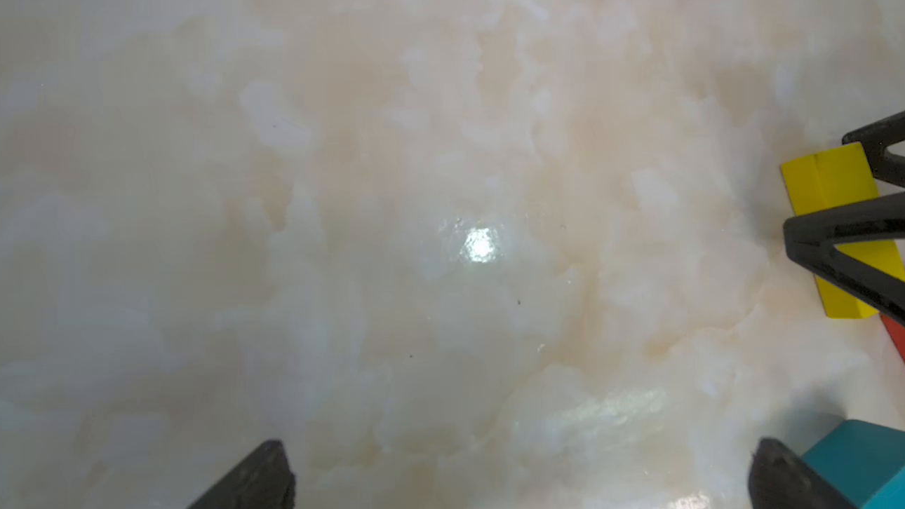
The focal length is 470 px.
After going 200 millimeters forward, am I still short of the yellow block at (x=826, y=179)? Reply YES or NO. NO
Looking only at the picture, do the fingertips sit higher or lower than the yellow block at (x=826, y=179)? lower
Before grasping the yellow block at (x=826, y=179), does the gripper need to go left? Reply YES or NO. NO
